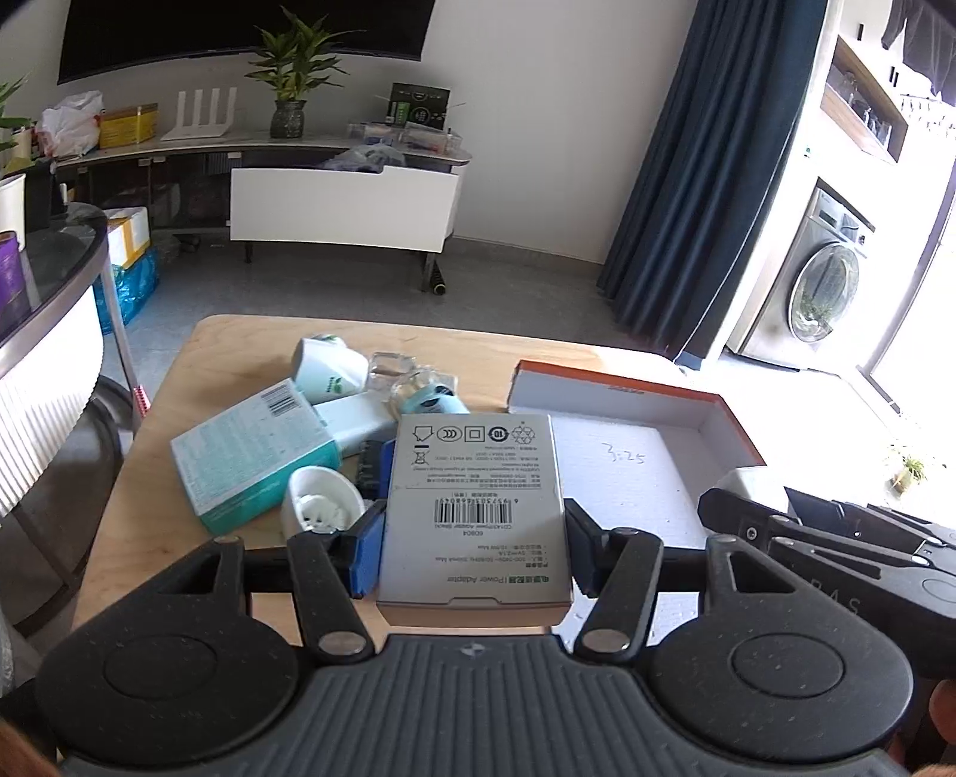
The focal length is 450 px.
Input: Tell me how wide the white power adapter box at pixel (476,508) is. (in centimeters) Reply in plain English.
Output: It measures about 5.1 cm.
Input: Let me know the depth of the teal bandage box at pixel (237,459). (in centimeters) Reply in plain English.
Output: Close to 24.2 cm.
